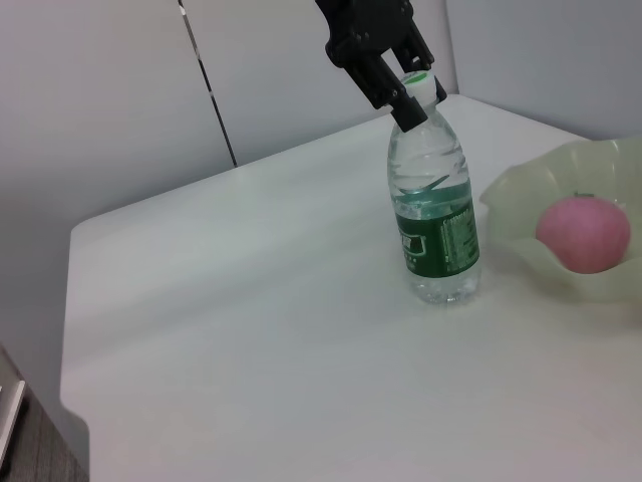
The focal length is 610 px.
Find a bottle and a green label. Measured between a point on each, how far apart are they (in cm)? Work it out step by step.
Bottle: pixel (428, 181), depth ≈ 44.4 cm
Green label: pixel (439, 246), depth ≈ 46.4 cm
Gap in the image plane ≈ 4.9 cm
Depth gap = 46.4 - 44.4 = 2.0 cm
Straight-line distance = √(gap in the image plane² + depth gap²) = √(4.9² + 2.0²) = 5.3 cm
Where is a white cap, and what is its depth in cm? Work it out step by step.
Location: (419, 84)
Edge pixels: (414, 72), (430, 104)
Span in pixels = √((430 - 414)² + (104 - 72)²) = 36 px
Physical span ≈ 2.6 cm
Depth = focal length × physical span / span in pixels = 610 × 2.6 / 36 = 44.1 cm
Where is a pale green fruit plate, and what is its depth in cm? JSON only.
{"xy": [605, 168], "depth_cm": 54.6}
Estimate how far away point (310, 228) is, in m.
0.665
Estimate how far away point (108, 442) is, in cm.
44.5
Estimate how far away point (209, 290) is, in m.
0.598
